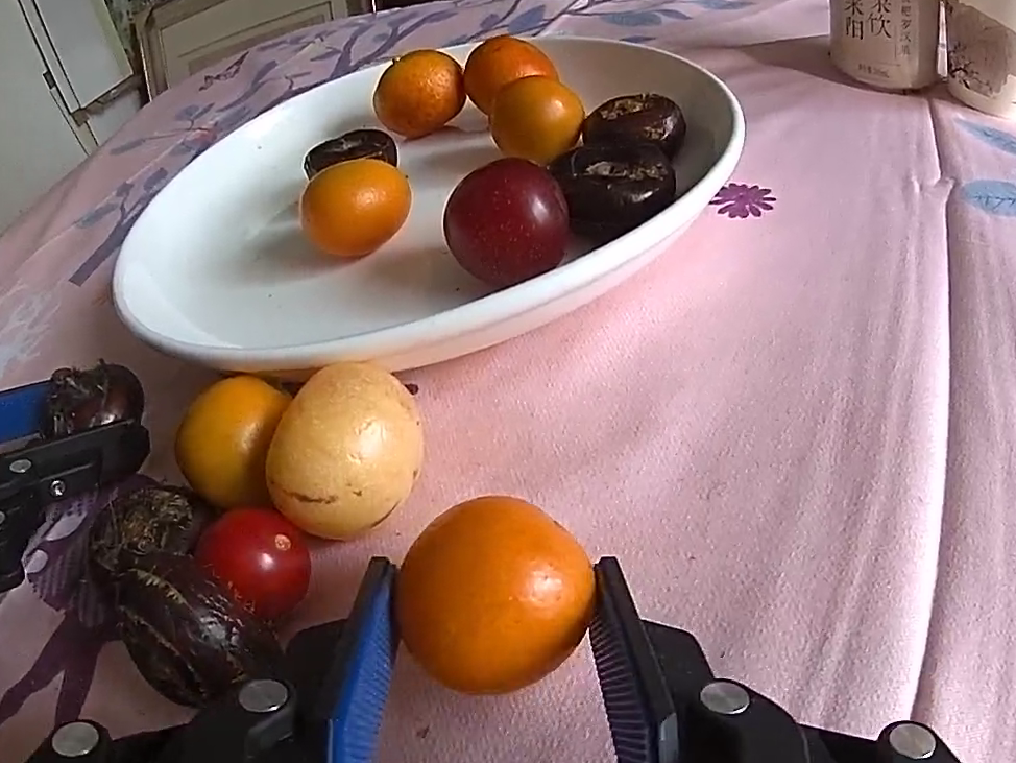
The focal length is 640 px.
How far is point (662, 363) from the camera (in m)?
0.177
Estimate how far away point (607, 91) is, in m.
0.275
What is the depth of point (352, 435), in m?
0.141
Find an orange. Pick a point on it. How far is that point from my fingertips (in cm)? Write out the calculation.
Where the fingertips would meet: pixel (502, 592), depth ≈ 12.9 cm
Orange: pixel (496, 593), depth ≈ 10.1 cm
Forward = object depth − fingertip depth = 10.1 − 12.9 = -2.8 cm
Right of the fingertips ≈ -0.1 cm
Down from the fingertips ≈ -0.8 cm
Total distance = √(forward² + right² + down²) = √((-2.8)² + (-0.1)² + (-0.8)²) = 2.9 cm
